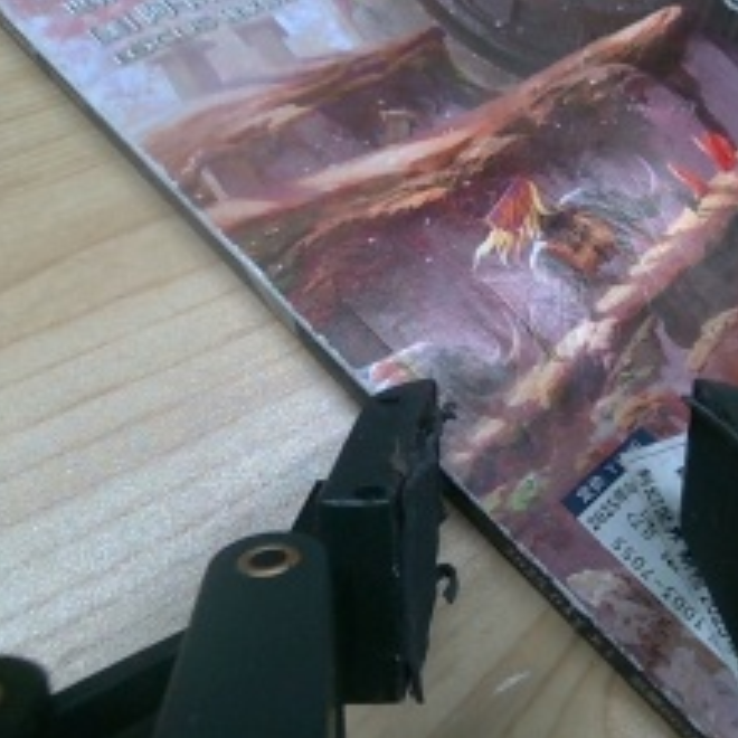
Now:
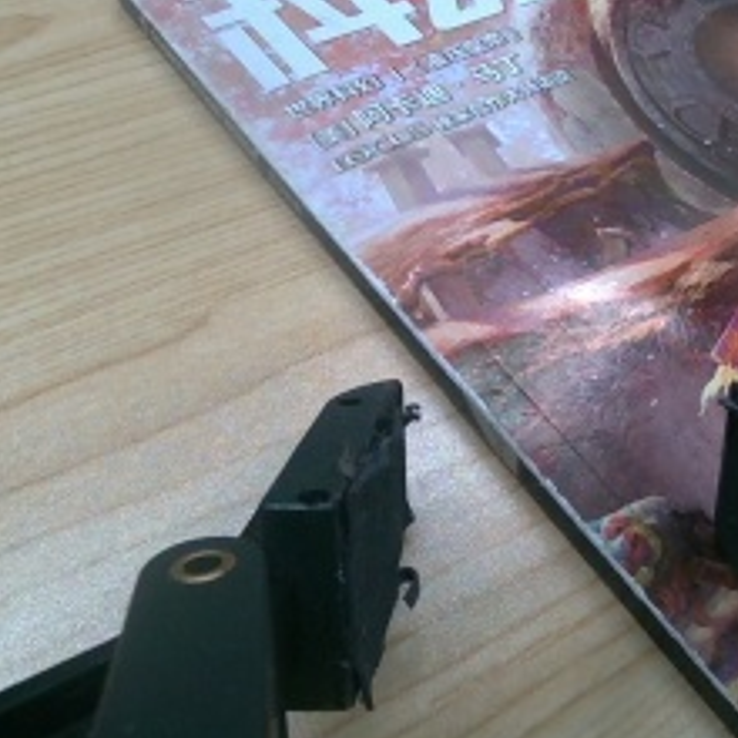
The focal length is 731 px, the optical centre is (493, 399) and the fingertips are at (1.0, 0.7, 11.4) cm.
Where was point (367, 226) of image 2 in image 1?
[148, 116]
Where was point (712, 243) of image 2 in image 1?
[496, 119]
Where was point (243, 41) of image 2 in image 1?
out of view
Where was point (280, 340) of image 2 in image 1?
[62, 228]
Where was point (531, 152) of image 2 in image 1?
[319, 42]
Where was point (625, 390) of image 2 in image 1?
[400, 252]
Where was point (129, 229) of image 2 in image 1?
out of view
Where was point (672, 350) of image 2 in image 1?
[447, 217]
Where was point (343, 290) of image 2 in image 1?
[129, 181]
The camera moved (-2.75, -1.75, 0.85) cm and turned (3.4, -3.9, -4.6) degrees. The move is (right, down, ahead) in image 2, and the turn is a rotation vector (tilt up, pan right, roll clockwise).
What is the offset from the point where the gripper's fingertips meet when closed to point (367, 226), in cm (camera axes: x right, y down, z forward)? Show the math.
Match in image 1: (148, 116)
Lens distortion: small
Corrected for the turn = (148, 116) rotated by (-3.4, 3.9, 4.6) degrees = (234, 149)
Disparity in x = 234 - 367 = -133 px
Pixels from centre = 234 - 493 = -259 px
Depth = (focal length * move right - pixels from centre * move ahead) / disparity = (731 * (-2.75) - (-259) * 0.85) / (-133) = (-2010.25 - (-220.15)) / (-133) = -1790.1 / (-133) = 13.5 cm
Right of the camera = (x - centre x) * depth / focal length = (367 - 493) * 13.5 / 731 = -2.3 cm
Down from the camera = (y - centre y) * depth / focal length = (226 - 399) * 13.5 / 731 = -3.2 cm
From the fingertips = (right, down, depth) - fingertips = (-2.3, -3.2, 13.5) - (1.0, 0.7, 11.4) = (-3.3, -3.9, 2.1) cm
Would closing now pinch that exact spot? no
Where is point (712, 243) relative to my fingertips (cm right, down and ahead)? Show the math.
Match in image 1: (496, 119)
Lens distortion: small
Corrected for the turn = (496, 119) rotated by (-3.4, 3.9, 4.6) degrees = (566, 170)
Disparity in x = 566 - 712 = -146 px
Pixels from centre = 566 - 493 = 73 px
Depth = (focal length * move right - pixels from centre * move ahead) / disparity = (731 * (-2.75) - 73 * 0.85) / (-146) = (-2010.25 - 62.05) / (-146) = -2072.3 / (-146) = 14.2 cm
Right of the camera = (x - centre x) * depth / focal length = (712 - 493) * 14.2 / 731 = 4.3 cm
Down from the camera = (y - centre y) * depth / focal length = (243 - 399) * 14.2 / 731 = -3.0 cm
From the fingertips = (right, down, depth) - fingertips = (4.3, -3.0, 14.2) - (1.0, 0.7, 11.4) = (3.3, -3.7, 2.8) cm
Would closing now pinch that exact spot? no
